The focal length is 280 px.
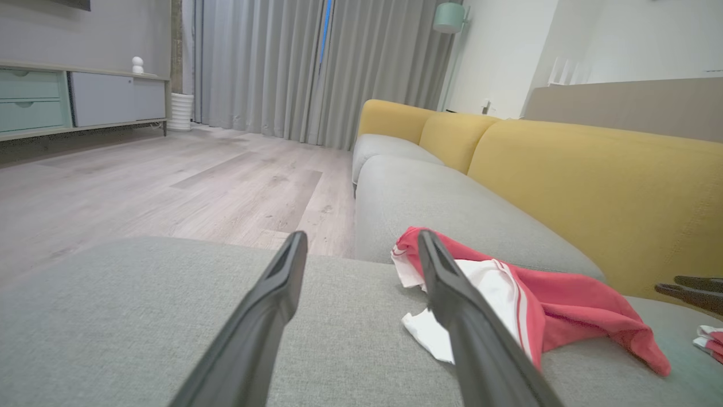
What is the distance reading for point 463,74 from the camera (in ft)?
9.147

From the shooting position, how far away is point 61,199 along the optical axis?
3.614ft

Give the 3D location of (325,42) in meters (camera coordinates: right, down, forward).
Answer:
(-0.404, -1.809, 3.204)

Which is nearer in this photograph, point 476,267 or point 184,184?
point 476,267

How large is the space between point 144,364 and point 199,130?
3.277 meters

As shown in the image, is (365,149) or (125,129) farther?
(125,129)

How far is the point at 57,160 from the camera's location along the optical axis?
1.474m

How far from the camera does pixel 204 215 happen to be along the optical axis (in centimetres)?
122.1

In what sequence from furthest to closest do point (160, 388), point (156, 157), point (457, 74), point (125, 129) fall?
point (457, 74)
point (125, 129)
point (156, 157)
point (160, 388)

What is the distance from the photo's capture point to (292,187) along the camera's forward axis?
5.961ft

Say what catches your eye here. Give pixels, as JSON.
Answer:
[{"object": "garment", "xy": [567, 302]}]

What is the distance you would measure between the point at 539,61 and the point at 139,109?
270.9 cm

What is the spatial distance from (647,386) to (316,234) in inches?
44.29

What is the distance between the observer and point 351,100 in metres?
3.396

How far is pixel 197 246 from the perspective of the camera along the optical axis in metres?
0.381

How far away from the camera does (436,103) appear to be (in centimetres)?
344.6

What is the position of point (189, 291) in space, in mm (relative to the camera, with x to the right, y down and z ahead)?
(-178, 91, 282)

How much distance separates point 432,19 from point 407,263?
3.592 metres
